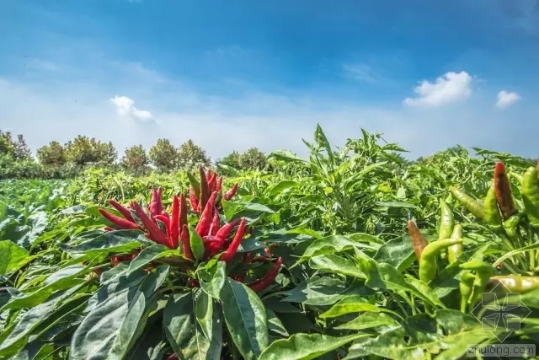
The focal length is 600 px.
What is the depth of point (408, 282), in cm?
69.8
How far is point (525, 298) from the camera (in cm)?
67.5
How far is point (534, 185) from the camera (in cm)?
73.3
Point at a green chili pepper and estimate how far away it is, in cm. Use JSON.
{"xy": [493, 211], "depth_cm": 75.1}
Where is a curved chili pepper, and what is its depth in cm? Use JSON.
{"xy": [504, 191], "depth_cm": 74.6}
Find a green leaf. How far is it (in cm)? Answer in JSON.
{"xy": [354, 308], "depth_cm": 74.6}
